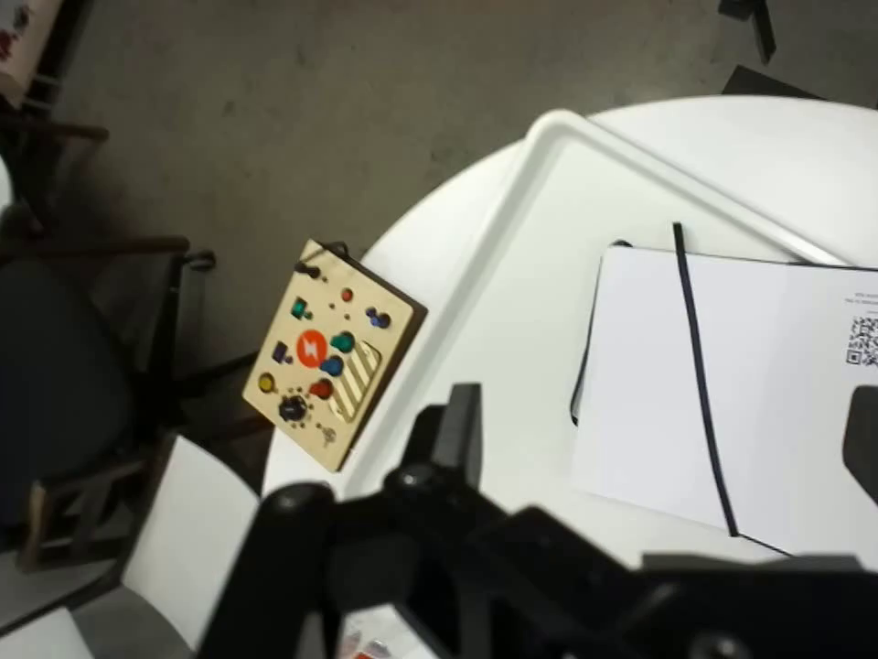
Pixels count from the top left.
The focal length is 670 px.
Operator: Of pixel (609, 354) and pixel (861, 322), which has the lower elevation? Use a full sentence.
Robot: Of pixel (609, 354) and pixel (861, 322), pixel (609, 354) is lower.
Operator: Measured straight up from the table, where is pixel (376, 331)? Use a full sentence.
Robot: Pixel (376, 331) is 2.9 cm above the table.
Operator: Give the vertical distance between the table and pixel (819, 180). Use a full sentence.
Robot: Pixel (819, 180) is 0.0 cm above the table.
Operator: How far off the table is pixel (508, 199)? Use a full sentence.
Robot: Pixel (508, 199) is 2.1 cm above the table.
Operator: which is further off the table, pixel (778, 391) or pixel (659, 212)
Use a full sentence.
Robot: The one that's higher is pixel (778, 391).
